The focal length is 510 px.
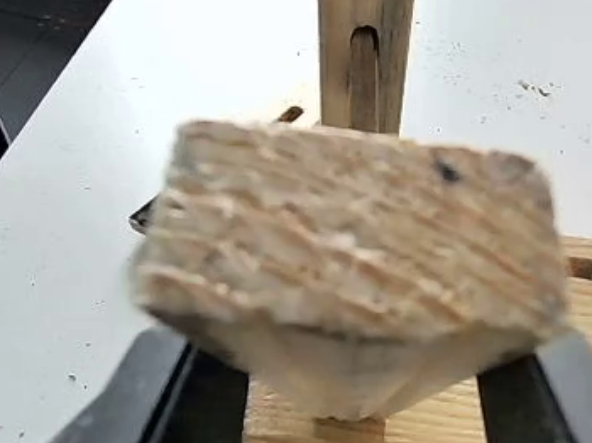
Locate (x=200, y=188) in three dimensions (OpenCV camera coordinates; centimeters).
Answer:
(-1.1, -0.4, 6.4)

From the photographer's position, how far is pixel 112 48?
0.416 metres

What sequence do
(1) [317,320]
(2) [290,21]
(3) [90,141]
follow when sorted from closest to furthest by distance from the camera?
(1) [317,320] → (3) [90,141] → (2) [290,21]

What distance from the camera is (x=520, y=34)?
490mm

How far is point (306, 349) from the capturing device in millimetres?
65

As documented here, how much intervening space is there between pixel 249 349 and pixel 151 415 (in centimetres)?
1.4

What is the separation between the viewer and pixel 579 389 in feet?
0.200

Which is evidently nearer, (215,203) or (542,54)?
(215,203)

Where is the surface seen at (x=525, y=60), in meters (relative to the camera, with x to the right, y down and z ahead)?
(0.211, -0.149, 0.463)

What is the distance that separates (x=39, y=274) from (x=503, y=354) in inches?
10.88

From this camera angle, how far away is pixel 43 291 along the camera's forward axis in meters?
0.285

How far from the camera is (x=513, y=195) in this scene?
6.3 cm

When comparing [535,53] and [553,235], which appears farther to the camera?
[535,53]

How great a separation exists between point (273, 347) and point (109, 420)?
0.021 metres

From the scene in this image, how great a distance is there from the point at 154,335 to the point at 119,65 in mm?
364

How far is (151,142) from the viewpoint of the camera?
359mm

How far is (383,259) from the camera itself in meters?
0.059

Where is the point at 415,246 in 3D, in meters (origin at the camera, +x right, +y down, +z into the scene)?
(0.014, 0.003, 0.060)

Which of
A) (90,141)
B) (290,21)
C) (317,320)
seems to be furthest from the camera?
(290,21)

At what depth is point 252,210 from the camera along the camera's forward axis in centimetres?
6.3

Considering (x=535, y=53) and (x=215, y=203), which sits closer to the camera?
(x=215, y=203)

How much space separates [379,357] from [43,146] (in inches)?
13.11
